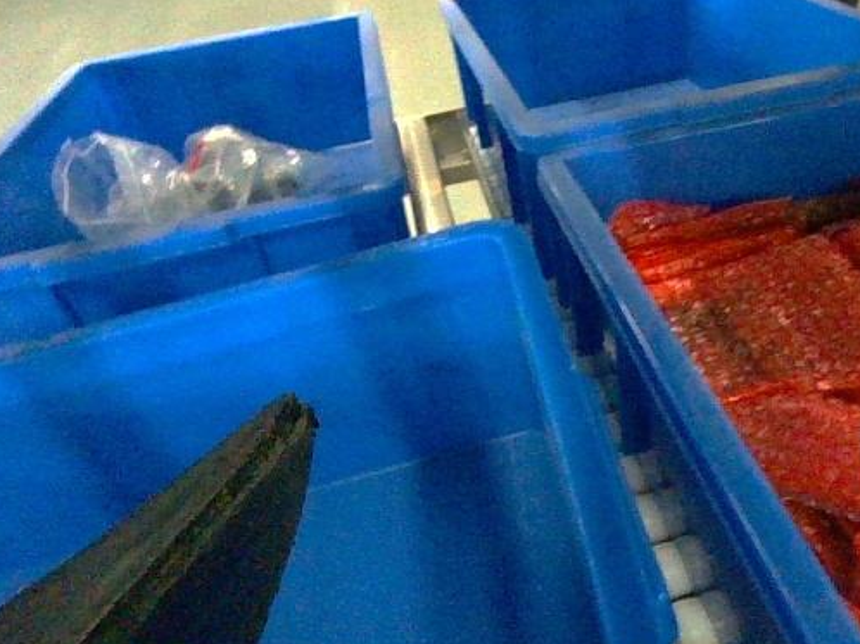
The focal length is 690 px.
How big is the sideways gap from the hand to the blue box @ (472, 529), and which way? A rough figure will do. Left by 5 cm
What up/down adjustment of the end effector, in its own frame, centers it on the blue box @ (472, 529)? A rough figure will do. Down by 28 cm
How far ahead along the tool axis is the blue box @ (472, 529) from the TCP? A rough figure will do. 20 cm
